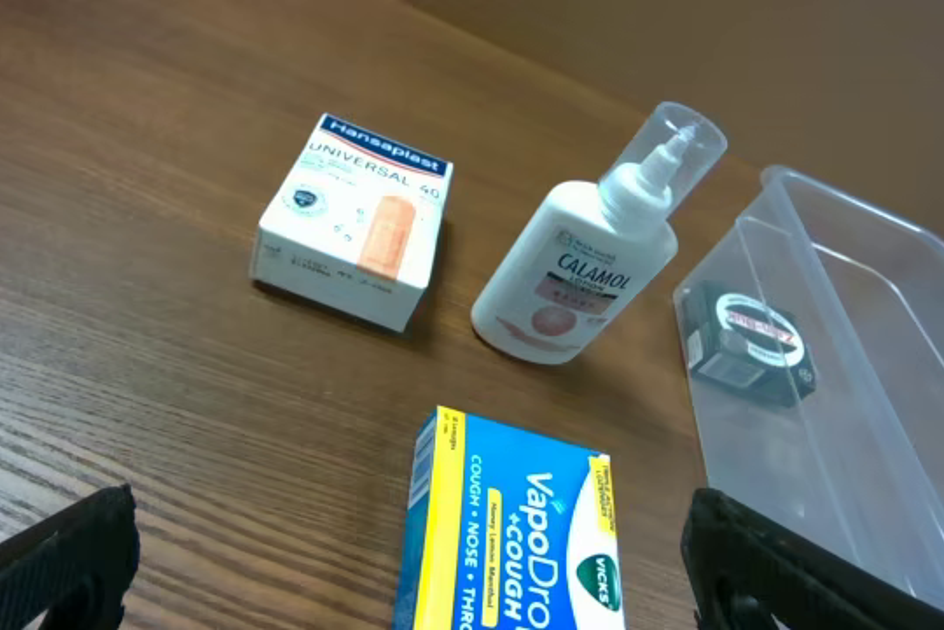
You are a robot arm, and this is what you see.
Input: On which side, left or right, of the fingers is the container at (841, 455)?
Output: right
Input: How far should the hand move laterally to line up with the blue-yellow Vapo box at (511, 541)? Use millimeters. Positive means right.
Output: 36
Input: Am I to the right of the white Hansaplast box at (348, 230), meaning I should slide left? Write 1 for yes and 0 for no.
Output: 1
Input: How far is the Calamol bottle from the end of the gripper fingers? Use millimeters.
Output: 174
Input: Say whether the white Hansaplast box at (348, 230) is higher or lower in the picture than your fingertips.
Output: higher
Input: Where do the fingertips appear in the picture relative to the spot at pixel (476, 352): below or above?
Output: below
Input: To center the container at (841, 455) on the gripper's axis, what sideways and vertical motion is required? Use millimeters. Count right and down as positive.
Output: [168, 73]
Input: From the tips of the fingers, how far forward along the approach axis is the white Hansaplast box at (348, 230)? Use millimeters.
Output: 183
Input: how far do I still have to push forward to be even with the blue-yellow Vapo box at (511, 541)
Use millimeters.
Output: 76
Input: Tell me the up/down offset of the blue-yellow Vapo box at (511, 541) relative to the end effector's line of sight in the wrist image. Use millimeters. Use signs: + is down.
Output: 89
